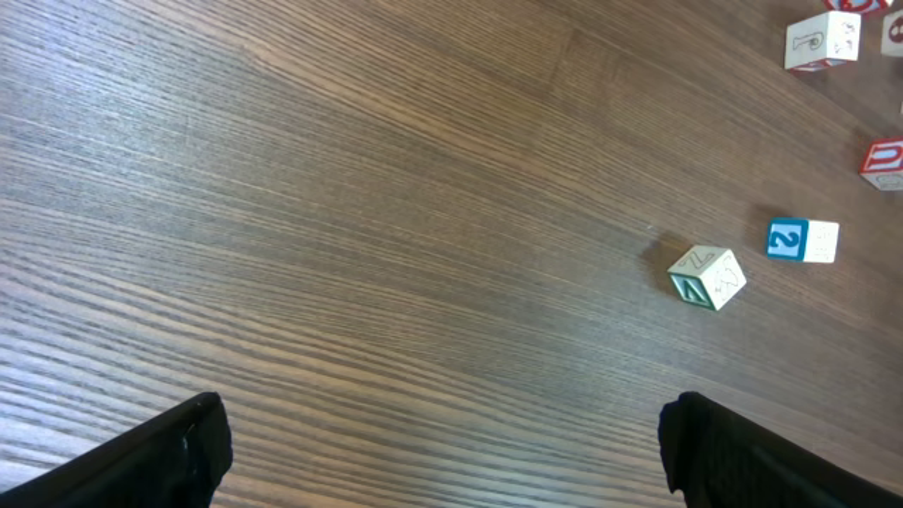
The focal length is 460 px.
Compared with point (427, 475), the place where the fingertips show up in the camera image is higher.
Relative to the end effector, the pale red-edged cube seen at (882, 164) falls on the right.
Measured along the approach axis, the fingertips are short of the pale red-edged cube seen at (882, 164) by 282 mm.
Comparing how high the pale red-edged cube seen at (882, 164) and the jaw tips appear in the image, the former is higher.
